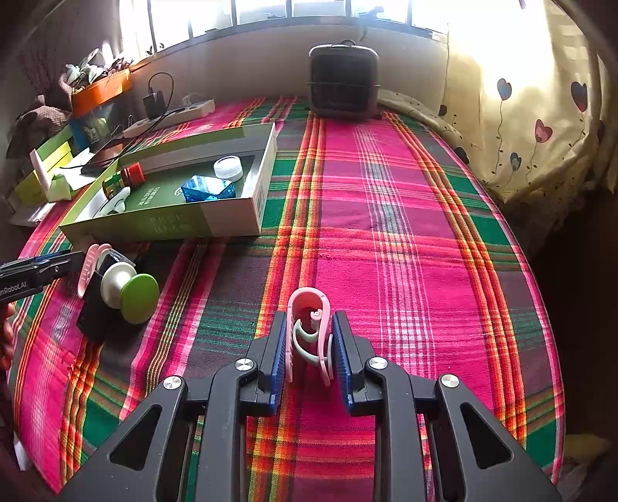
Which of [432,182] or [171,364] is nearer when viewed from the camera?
[171,364]

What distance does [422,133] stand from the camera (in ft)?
1.05

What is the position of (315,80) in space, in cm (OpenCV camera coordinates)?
(1.3, -28.7, 30.2)

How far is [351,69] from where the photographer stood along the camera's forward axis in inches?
10.69

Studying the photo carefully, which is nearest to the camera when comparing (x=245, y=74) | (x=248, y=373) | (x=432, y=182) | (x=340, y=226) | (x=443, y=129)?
(x=248, y=373)

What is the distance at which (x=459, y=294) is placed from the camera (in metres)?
0.13

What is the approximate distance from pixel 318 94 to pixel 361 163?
0.19m

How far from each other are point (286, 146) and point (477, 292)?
0.26m

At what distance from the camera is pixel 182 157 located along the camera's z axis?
25.5 cm

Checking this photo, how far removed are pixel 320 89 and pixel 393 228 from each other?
0.29m

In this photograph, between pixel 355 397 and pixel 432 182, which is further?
pixel 432 182

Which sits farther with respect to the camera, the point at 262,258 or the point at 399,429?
the point at 262,258

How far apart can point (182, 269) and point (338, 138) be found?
249 millimetres

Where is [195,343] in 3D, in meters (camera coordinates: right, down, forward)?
(-0.065, 0.049, 0.121)

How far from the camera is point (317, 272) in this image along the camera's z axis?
0.493 ft

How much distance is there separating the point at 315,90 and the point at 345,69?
6.2cm

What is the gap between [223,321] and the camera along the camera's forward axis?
0.427ft

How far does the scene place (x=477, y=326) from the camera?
119 mm

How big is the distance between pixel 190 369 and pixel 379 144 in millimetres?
313

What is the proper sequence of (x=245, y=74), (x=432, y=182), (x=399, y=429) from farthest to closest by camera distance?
(x=245, y=74) > (x=432, y=182) > (x=399, y=429)

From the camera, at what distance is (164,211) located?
14.8 cm

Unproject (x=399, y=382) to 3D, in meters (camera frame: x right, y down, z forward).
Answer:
(0.030, 0.040, 0.066)

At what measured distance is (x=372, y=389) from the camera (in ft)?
0.23
